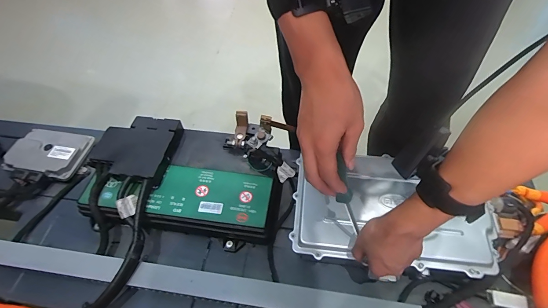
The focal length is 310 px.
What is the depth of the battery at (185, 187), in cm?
61.1
